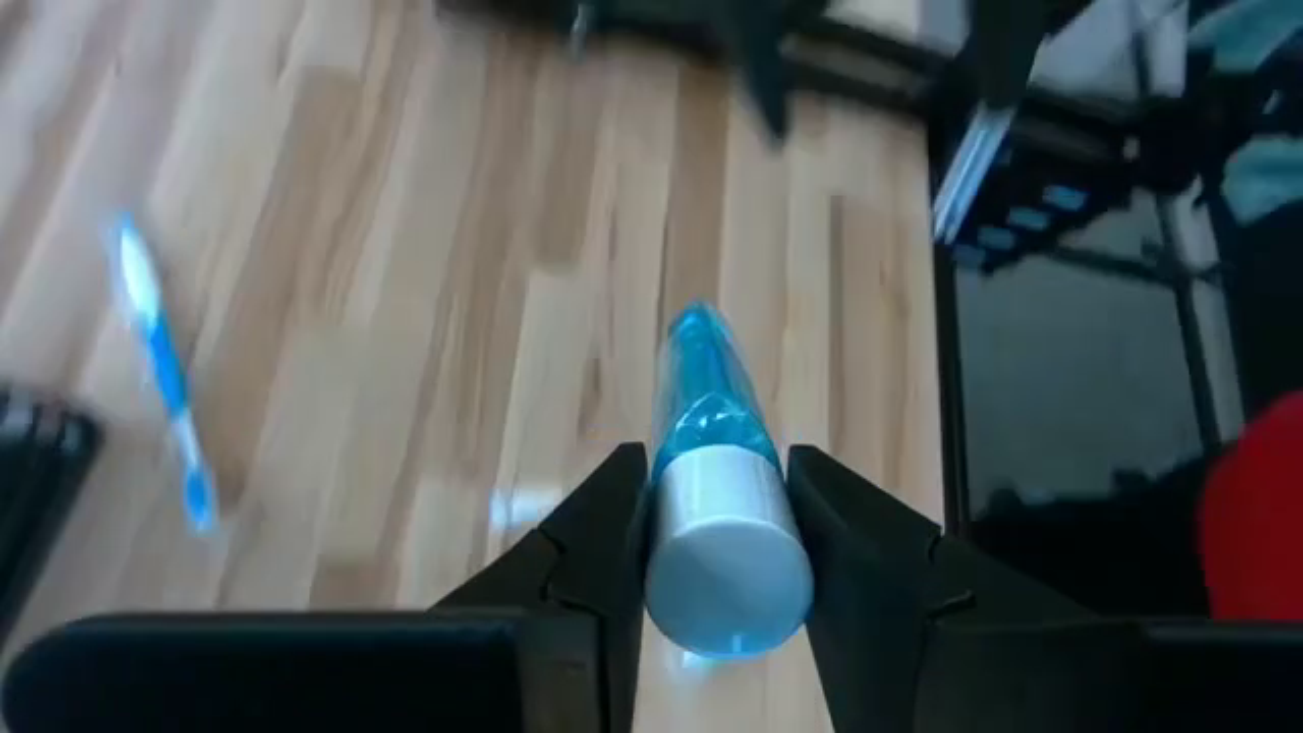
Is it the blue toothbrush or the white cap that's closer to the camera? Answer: The white cap
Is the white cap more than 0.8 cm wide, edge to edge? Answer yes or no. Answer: Yes
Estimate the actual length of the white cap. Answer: 2.9 cm
